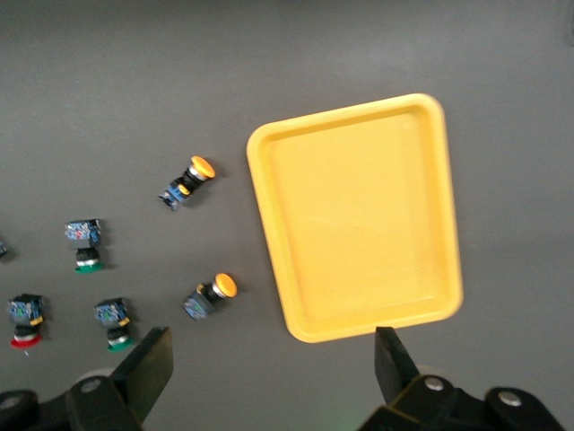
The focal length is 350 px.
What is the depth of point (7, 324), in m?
0.57
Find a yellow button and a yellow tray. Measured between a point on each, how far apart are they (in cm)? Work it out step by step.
Yellow button: pixel (200, 163), depth ~ 48.1 cm
Yellow tray: pixel (352, 181), depth ~ 50.7 cm
Gap across the image ~ 21.6 cm
Depth gap = 50.7 - 48.1 = 2.6 cm
Total distance = sqrt(gap across the image**2 + depth gap**2) = sqrt(21.6**2 + 2.6**2) = 21.8 cm
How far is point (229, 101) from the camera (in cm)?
48.7
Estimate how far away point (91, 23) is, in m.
0.47
